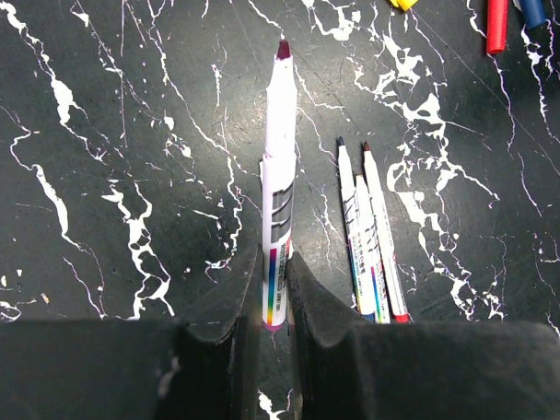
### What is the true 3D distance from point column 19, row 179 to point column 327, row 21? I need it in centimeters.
Around 22.9cm, point to point.

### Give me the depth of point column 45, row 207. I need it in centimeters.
23.7cm.

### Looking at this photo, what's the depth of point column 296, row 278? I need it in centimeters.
It's roughly 10.9cm from the lens.

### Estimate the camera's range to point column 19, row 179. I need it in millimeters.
Depth: 234mm.

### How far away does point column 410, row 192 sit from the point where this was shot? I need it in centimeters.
Point column 410, row 192 sits about 26.3cm away.

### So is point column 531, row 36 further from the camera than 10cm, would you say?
Yes.

